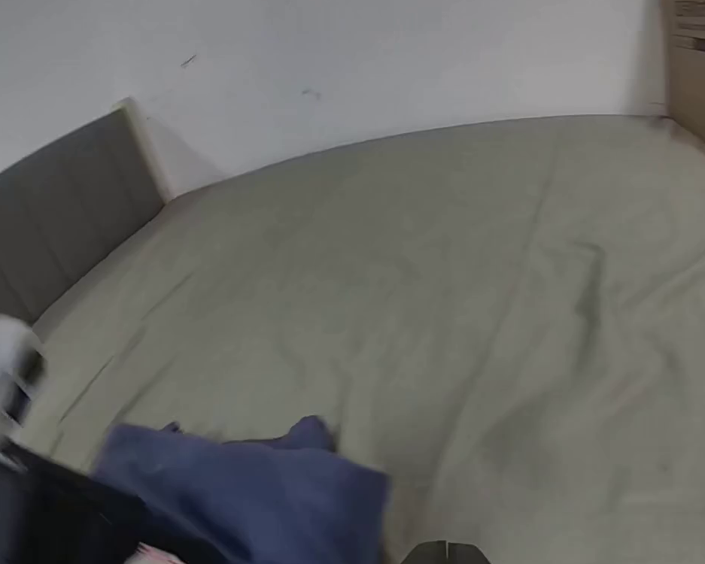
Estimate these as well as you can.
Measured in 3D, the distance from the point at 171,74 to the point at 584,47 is 114 cm.
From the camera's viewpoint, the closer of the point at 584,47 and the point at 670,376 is the point at 670,376.
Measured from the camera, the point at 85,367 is 53 cm away.
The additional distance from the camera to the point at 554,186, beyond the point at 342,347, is 18 cm.
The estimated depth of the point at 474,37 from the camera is 94 cm.
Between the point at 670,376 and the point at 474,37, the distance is 98 cm.
